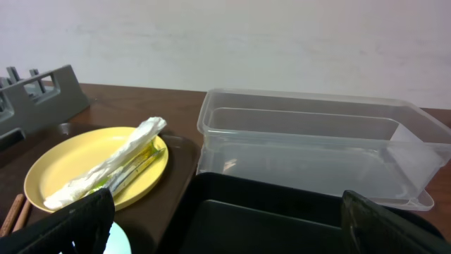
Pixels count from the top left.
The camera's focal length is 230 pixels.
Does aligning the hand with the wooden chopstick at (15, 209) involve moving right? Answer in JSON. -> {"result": false}
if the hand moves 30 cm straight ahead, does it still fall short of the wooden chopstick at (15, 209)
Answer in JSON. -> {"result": false}
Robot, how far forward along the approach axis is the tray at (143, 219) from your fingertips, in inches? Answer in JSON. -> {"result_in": 5.2}
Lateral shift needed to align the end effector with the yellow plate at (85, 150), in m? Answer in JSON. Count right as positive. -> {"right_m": -0.229}
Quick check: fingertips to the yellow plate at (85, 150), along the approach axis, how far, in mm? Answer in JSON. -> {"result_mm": 251}
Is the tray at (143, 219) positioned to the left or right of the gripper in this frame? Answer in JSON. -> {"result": "left"}
